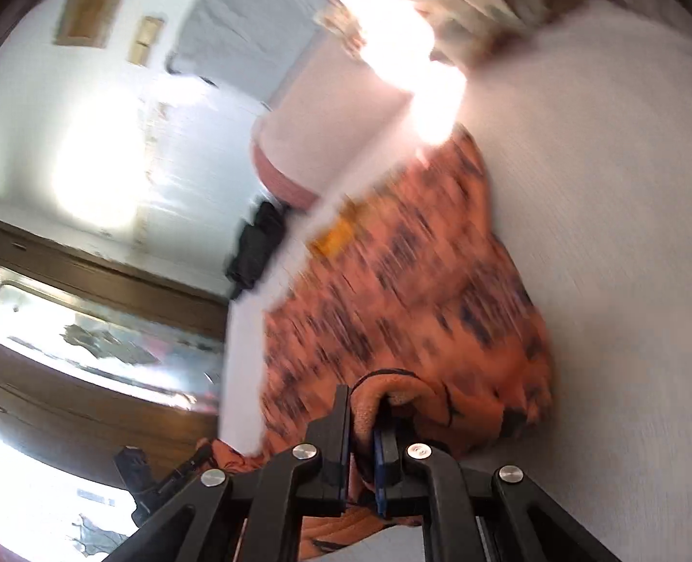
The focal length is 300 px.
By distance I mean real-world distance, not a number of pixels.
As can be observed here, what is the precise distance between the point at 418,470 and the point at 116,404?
1.364 meters

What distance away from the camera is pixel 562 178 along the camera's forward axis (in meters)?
0.182

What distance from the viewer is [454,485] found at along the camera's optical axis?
56 mm

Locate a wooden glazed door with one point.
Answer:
(86, 336)

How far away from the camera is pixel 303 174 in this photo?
674mm

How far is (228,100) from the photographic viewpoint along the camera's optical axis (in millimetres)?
761

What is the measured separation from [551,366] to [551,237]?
0.303 ft

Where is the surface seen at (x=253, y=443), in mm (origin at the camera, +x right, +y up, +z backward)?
(-193, -326, -531)

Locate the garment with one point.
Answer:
(401, 288)

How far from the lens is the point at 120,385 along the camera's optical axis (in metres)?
0.966

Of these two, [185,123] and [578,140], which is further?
[185,123]

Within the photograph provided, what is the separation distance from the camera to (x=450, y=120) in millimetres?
340

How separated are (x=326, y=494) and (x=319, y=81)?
2.170 ft

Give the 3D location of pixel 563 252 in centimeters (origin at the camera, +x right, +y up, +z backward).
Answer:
(15.0, 2.4, -16.9)

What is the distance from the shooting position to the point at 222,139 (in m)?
0.882

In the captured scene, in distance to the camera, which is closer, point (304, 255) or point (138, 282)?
point (304, 255)

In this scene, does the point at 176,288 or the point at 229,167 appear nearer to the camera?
the point at 229,167

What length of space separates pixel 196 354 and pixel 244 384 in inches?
29.08

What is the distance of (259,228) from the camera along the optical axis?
30.71 inches
